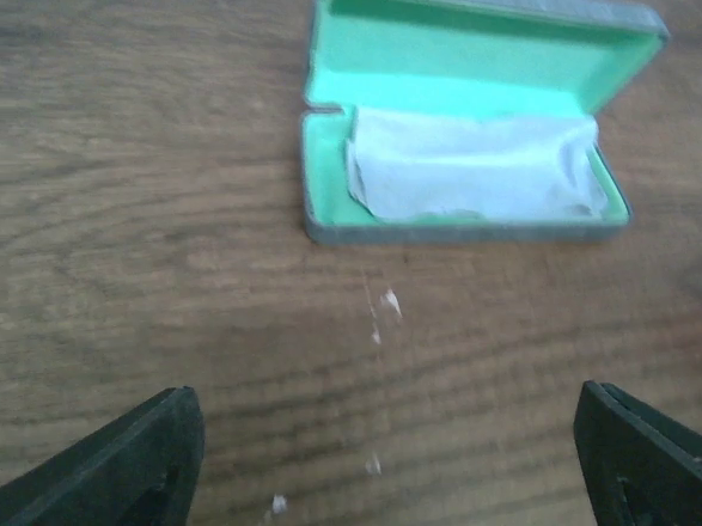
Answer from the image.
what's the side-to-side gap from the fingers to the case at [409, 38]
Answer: Right 9 millimeters
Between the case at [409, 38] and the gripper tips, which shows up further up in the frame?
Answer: The case at [409, 38]
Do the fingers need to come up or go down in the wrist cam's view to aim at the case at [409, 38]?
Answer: Up
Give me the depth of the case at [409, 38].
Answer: 204 millimeters
